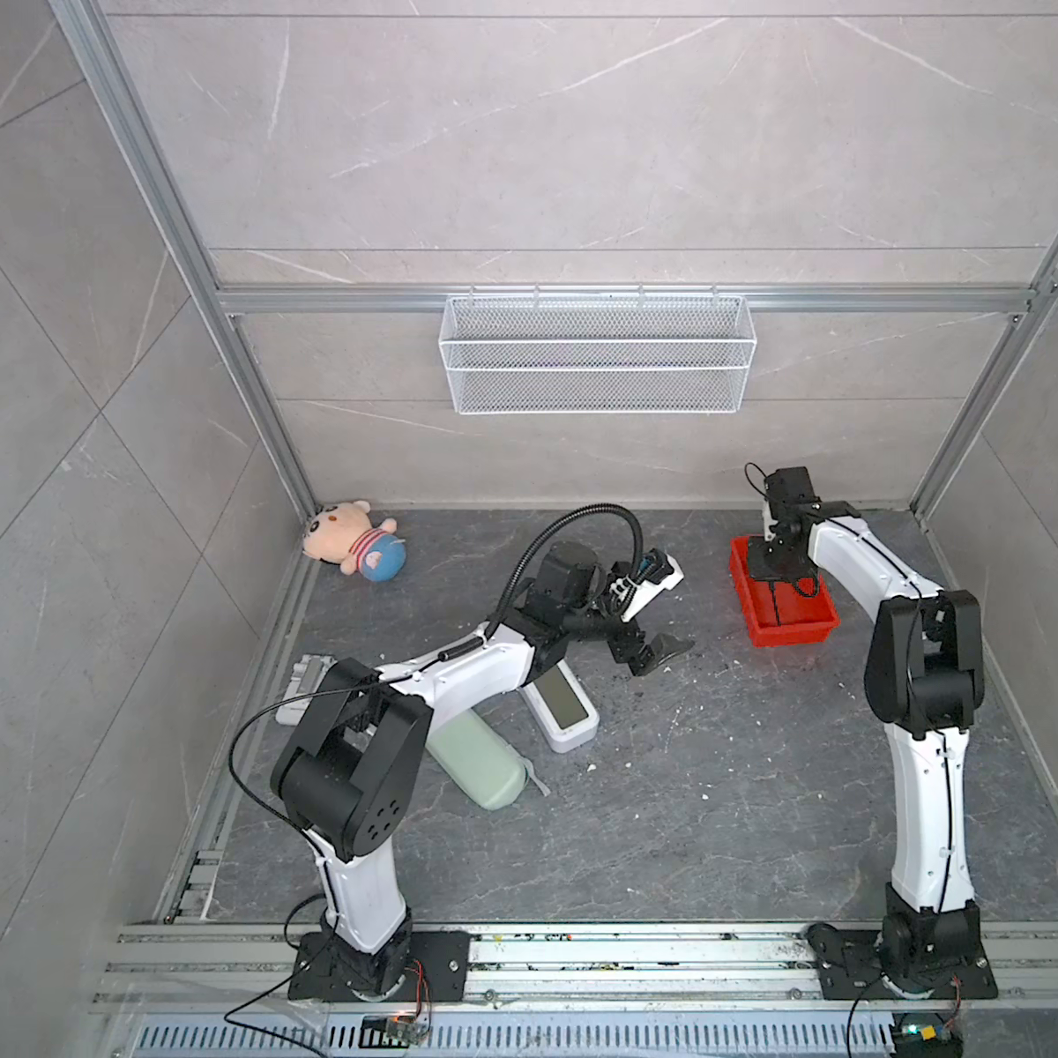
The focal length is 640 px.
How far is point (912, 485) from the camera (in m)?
1.248
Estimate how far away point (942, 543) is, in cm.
124.4
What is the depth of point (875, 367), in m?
1.049
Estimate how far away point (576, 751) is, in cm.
92.2
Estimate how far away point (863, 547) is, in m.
0.722
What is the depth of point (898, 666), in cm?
61.2
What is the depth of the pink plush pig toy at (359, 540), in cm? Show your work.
True size ≈ 18.4 cm
Edges: (311, 515), (407, 564)
Size in pixels = √((407 - 311)² + (564 - 515)²) = 108 px
Depth = focal length × true size / size in pixels = 640 × 18.4 / 108 = 109.0 cm
